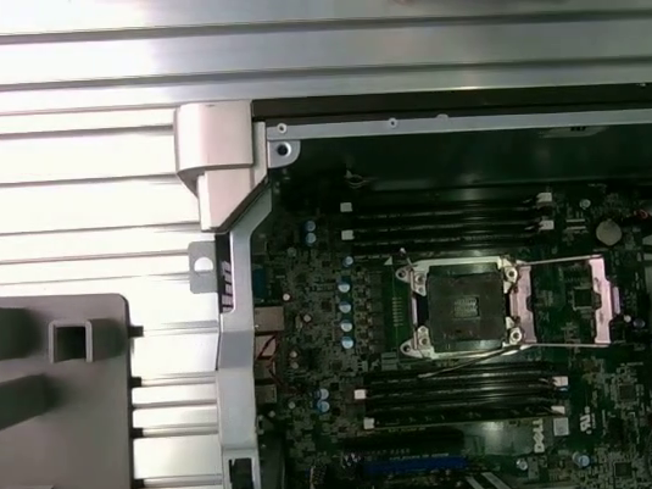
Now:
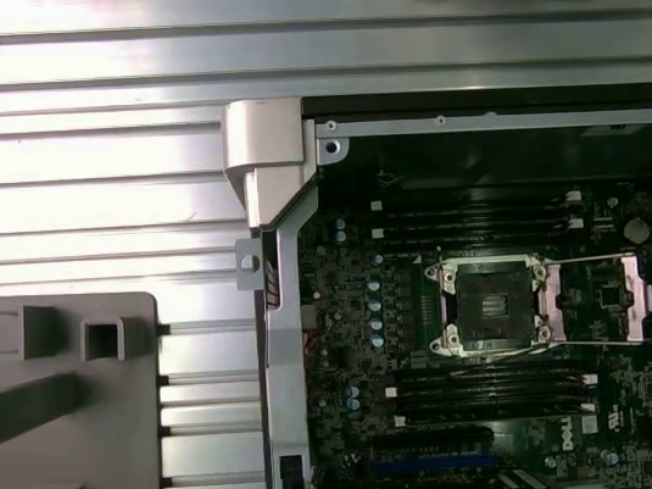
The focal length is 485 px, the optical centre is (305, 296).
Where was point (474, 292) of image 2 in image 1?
[445, 293]
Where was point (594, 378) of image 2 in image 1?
[564, 380]
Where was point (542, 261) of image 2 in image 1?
[514, 263]
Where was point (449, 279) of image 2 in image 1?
[420, 281]
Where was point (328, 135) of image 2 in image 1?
[279, 138]
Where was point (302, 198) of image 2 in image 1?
[256, 200]
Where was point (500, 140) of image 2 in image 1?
[457, 142]
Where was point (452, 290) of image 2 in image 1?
[423, 292]
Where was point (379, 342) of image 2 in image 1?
[349, 343]
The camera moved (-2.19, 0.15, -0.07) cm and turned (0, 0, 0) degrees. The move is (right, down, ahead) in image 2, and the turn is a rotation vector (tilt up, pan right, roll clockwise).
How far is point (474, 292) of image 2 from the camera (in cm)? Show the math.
Match in image 1: (445, 293)
Lens distortion: small
With the camera's turn undone = (445, 293) rotated by (0, 0, 0) degrees = (445, 293)
Shift in x = 445 - 474 = -29 px
Pixels from centre = 445 - 305 = 140 px
Depth = (focal length · move right - pixels from centre · move ahead) / shift = (485 · (-2.19) - 140 · (-0.07)) / (-29) = (-1062.15 - (-9.8)) / (-29) = -1052.35 / (-29) = 36.3 cm
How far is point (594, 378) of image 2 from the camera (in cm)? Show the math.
Match in image 1: (564, 380)
Lens distortion: small
With the camera's turn undone = (564, 380) rotated by (0, 0, 0) degrees = (564, 380)
Shift in x = 564 - 594 = -30 px
Pixels from centre = 564 - 305 = 259 px
Depth = (focal length · move right - pixels from centre · move ahead) / shift = (485 · (-2.19) - 259 · (-0.07)) / (-30) = (-1062.15 - (-18.13)) / (-30) = -1044.02 / (-30) = 34.8 cm
